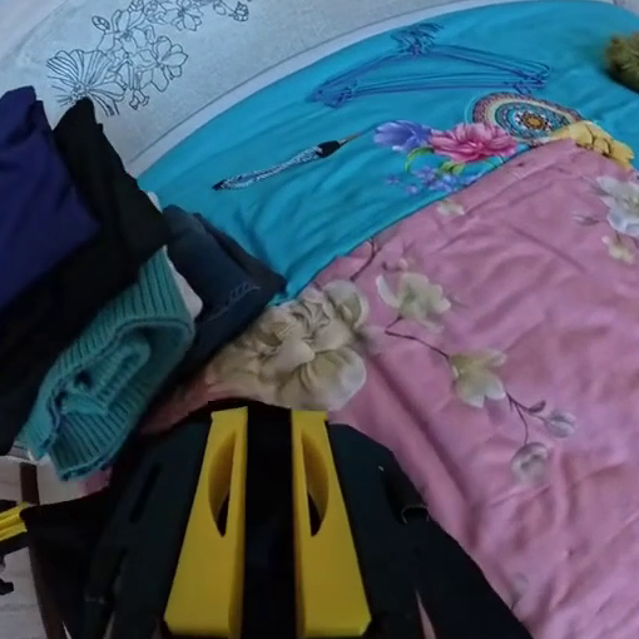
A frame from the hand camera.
Identify the one closer to the camera: the surface at (282,186) or the surface at (481,431).
the surface at (481,431)
The bed seen at (368,162) vs the surface at (270,332): is the first one farther from the camera? Answer yes or no.
yes
Need depth of the surface at (328,199) from the camera. In cm, please. A rough figure will do.
~52 centimetres
